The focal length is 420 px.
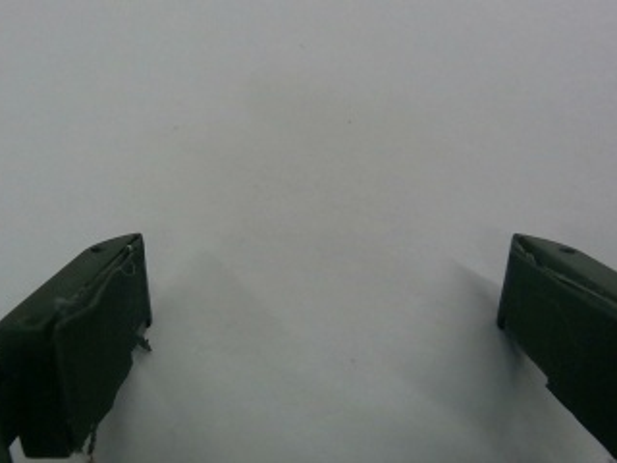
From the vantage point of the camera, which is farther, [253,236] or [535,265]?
[253,236]

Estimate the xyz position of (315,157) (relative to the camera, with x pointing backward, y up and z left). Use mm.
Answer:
(-127, 22, -2)

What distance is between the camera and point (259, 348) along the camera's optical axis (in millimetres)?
100

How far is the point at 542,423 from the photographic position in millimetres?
97

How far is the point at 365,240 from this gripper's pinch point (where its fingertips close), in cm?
1.3

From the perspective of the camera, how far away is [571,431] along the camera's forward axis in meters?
0.096

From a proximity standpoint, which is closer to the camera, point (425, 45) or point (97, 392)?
point (97, 392)

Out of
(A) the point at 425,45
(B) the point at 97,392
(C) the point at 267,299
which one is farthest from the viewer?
(A) the point at 425,45

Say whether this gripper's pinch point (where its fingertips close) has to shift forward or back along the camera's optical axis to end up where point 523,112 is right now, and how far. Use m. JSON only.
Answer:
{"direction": "forward", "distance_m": 0.028}

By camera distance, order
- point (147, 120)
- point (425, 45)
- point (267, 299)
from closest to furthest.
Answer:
point (267, 299), point (147, 120), point (425, 45)

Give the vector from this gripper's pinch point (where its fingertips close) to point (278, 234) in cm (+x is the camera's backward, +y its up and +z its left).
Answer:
(-0.2, 0.6, 1.2)

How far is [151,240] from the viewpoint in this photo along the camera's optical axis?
112mm

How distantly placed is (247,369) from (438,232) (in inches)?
2.47

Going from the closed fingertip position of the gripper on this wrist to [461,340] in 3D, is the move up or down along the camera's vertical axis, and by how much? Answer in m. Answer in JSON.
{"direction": "down", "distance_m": 0.020}

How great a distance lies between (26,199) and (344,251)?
0.301ft

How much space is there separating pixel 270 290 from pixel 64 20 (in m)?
0.132

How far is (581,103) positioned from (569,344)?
107 mm

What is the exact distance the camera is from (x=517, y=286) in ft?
0.276

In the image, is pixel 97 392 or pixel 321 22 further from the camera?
pixel 321 22

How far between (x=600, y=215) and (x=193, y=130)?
123 mm

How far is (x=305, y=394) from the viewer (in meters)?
0.096

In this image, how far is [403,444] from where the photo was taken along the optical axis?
3.65 inches

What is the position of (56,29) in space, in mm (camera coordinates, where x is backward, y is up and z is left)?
(-149, 74, 93)

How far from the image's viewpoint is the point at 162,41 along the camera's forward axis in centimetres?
14.8

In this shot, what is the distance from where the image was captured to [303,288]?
108mm

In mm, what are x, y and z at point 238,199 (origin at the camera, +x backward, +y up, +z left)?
(-119, 9, 20)

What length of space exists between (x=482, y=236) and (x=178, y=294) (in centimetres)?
8.4
